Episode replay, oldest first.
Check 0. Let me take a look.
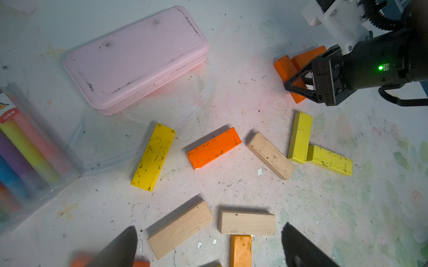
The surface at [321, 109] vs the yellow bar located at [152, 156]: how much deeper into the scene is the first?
0.098 m.
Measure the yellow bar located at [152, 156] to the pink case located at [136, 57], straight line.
0.135 m.
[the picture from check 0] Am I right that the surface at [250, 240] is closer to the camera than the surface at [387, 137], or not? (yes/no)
Yes.
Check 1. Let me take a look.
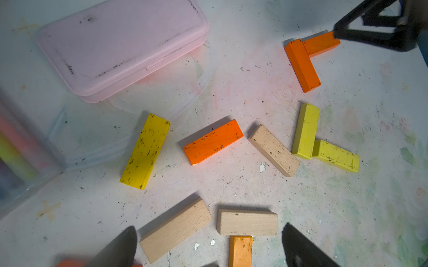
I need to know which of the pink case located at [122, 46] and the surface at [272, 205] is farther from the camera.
The surface at [272, 205].
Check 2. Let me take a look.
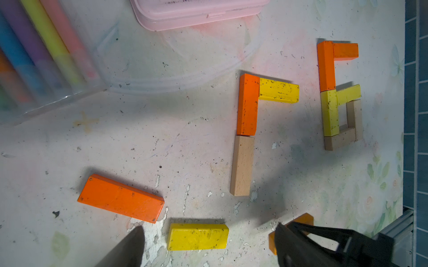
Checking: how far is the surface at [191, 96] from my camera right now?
0.212 m.
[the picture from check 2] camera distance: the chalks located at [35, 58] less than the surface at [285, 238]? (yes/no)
No.
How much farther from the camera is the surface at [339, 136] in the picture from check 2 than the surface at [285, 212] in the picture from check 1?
0.082 m.
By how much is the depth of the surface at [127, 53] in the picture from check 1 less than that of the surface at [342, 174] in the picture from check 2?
0.178 m.
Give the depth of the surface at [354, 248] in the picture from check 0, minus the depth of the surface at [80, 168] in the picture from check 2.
0.105 m.
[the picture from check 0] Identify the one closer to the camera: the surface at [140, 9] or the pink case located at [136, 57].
The pink case located at [136, 57].
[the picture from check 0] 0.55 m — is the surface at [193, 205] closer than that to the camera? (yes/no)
Yes.
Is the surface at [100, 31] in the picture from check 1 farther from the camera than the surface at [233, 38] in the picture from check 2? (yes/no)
No.
